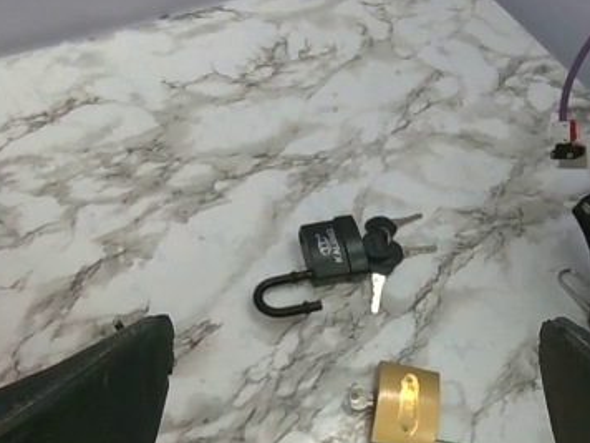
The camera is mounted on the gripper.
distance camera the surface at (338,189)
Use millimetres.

About 619 mm.

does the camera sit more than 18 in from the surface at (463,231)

Yes.

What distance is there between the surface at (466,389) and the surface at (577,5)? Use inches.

About 21.5 in.

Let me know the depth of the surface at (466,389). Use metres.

About 0.522 m.

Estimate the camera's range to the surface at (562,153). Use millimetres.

About 567 mm.

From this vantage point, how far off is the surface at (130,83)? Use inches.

About 25.6 in.

